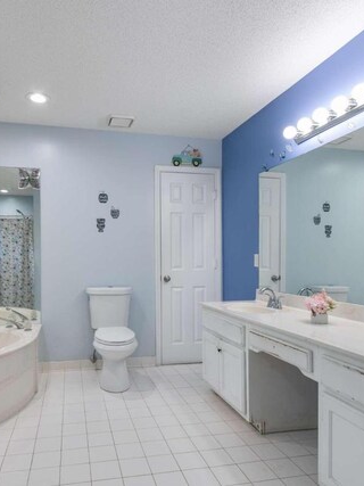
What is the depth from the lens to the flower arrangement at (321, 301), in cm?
203.9
